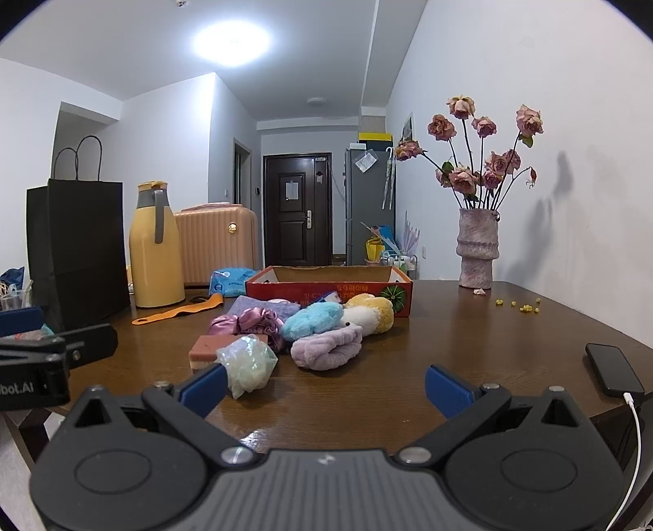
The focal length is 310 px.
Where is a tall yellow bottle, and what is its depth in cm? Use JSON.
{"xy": [155, 253], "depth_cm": 63.9}
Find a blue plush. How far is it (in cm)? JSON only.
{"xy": [320, 317], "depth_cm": 40.8}
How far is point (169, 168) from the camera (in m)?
2.760
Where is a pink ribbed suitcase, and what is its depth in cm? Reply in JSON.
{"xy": [218, 235], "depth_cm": 83.6}
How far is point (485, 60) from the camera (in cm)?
85.7
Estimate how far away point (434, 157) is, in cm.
177.2
